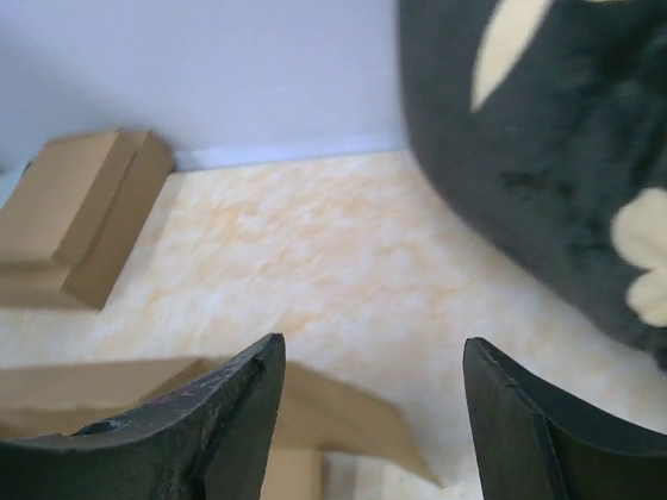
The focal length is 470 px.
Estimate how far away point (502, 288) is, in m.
0.46
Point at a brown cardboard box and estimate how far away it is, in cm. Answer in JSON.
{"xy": [83, 285], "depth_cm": 55.7}
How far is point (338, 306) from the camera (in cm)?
49.9
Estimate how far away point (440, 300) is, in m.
0.47
